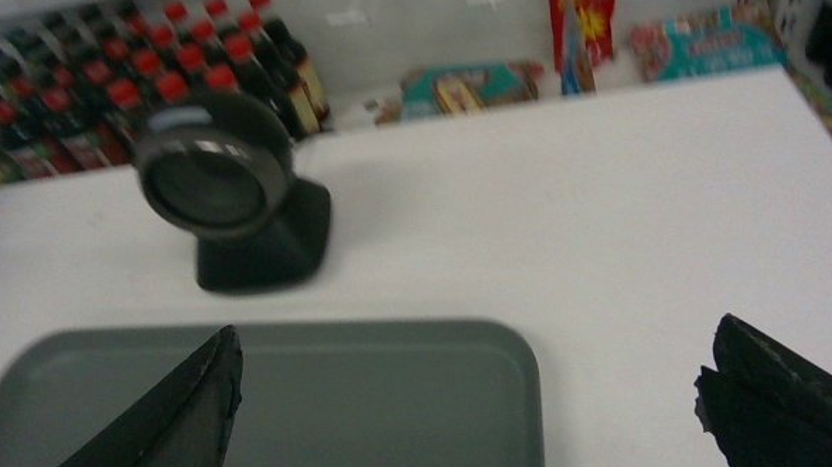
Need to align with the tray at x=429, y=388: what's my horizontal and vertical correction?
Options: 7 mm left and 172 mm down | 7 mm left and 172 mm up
7 mm left and 172 mm down
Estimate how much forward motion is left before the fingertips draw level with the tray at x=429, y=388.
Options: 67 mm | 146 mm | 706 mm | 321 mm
146 mm
